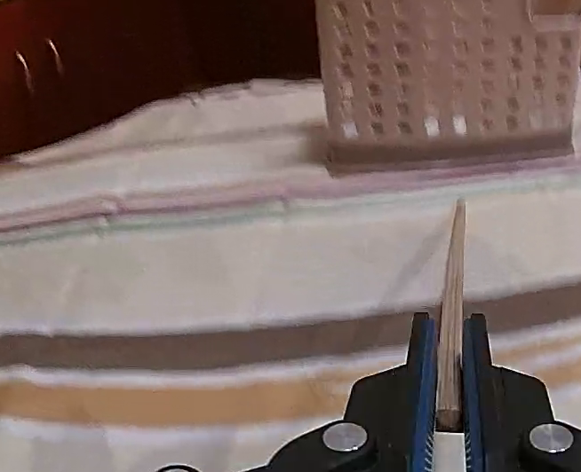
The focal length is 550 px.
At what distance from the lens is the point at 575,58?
323mm

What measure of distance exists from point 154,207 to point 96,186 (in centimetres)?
7.9

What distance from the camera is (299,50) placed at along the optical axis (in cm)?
94.4

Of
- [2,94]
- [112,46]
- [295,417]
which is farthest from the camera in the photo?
[112,46]

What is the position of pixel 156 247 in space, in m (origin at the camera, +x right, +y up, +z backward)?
(-0.086, -0.008, -0.343)

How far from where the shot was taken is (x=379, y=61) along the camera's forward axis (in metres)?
0.339

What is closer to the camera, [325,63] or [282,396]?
[282,396]

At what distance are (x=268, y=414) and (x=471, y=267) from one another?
0.438 feet

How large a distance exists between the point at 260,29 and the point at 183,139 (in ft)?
1.806

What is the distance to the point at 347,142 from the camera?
37.8 centimetres

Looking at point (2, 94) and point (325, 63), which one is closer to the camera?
point (325, 63)

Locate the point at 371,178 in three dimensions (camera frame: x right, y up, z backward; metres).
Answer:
(0.056, 0.040, -0.378)

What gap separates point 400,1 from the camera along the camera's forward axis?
0.313 meters

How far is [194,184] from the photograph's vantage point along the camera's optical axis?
1.345 feet

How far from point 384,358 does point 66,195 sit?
0.308 metres

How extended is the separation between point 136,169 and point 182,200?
0.083 meters

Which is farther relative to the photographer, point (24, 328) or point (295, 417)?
point (24, 328)

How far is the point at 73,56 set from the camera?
0.808 metres

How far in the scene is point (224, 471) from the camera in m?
0.202

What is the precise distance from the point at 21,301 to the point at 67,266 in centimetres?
4.0

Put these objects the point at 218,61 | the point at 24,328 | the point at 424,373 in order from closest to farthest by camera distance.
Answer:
the point at 424,373, the point at 24,328, the point at 218,61

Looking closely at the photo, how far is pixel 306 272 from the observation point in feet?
0.982

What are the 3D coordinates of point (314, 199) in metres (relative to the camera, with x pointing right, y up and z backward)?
(0.016, 0.024, -0.365)
